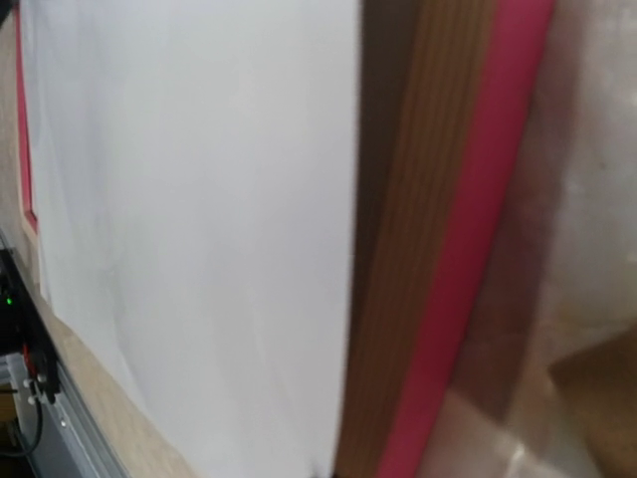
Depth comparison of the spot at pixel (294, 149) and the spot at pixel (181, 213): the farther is the spot at pixel (181, 213).
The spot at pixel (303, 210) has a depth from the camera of 12 cm.
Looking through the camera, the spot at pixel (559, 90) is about 8 cm away.
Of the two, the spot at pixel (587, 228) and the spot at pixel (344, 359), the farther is the spot at pixel (344, 359).
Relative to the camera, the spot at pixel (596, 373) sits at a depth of 8 cm.
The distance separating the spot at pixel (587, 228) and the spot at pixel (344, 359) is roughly 6 cm.
